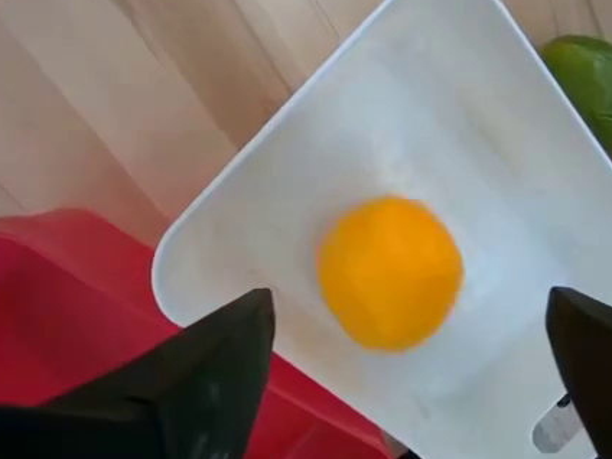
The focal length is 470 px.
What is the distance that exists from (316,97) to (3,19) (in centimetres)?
12.3

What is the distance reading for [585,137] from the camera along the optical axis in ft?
0.49

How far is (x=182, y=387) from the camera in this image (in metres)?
0.07

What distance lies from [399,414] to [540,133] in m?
0.15

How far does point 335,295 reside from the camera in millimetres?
205

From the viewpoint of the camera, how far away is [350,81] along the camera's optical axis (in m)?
0.21

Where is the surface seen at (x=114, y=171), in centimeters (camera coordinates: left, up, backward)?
(8.1, 2.5, -21.6)

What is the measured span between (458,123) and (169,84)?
13.1 cm

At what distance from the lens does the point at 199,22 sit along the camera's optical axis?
20.2 centimetres

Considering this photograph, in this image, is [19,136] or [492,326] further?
[492,326]

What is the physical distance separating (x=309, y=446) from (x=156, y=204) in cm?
15.3

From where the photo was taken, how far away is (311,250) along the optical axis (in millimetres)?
232

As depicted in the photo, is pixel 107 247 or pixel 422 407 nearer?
pixel 107 247

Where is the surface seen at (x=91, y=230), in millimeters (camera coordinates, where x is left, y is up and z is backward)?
(83, 0, -196)

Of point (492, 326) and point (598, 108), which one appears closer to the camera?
point (598, 108)

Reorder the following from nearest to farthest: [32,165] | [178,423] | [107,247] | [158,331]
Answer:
[178,423] → [107,247] → [32,165] → [158,331]

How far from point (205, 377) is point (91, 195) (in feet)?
0.55

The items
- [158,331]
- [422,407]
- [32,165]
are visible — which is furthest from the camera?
[422,407]

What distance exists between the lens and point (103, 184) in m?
0.22

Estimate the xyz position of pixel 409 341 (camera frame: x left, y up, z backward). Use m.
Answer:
(-0.046, -0.049, -0.203)

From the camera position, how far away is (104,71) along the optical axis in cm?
20.4

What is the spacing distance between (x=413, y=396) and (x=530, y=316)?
3.19 inches

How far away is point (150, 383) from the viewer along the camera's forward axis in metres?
0.07
